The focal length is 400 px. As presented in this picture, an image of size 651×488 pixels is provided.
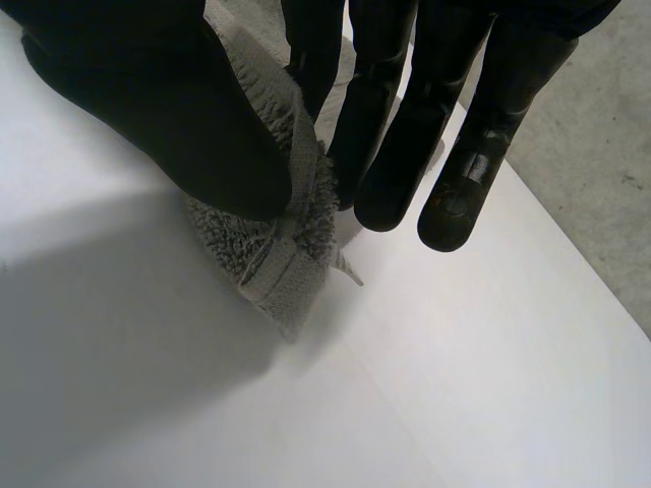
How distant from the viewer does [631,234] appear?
56.6cm

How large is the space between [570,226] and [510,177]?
0.128 m

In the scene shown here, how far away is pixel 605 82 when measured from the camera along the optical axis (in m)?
0.534

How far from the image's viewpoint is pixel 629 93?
1.720 feet

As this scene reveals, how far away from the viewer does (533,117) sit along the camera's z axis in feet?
1.936

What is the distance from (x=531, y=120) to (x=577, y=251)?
205mm

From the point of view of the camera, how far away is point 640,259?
0.569 meters

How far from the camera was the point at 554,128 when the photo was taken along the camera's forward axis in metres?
0.580

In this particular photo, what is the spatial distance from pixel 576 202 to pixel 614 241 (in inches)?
3.02

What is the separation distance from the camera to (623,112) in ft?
1.749

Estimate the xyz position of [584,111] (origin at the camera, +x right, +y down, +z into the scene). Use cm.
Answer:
(36.7, -18.1, 55.5)

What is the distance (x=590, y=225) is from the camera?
59.0 cm

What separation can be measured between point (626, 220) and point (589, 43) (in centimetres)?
24.9

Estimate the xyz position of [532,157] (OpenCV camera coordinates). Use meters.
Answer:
(0.321, -0.127, 0.607)

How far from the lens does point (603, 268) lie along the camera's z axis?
1.961ft

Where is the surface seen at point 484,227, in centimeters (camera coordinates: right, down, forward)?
(15.5, -1.3, 38.0)
